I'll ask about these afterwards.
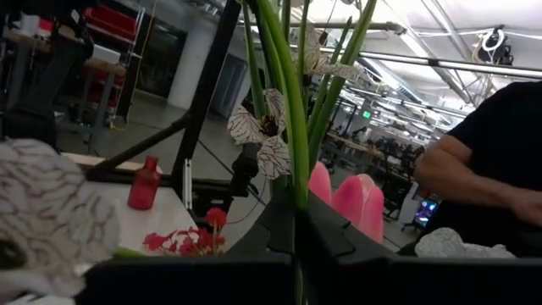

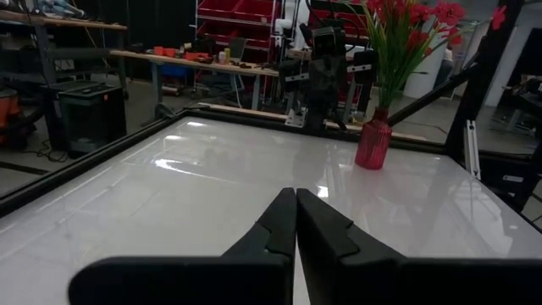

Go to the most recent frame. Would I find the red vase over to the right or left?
Right.
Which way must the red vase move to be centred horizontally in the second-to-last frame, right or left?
Right.
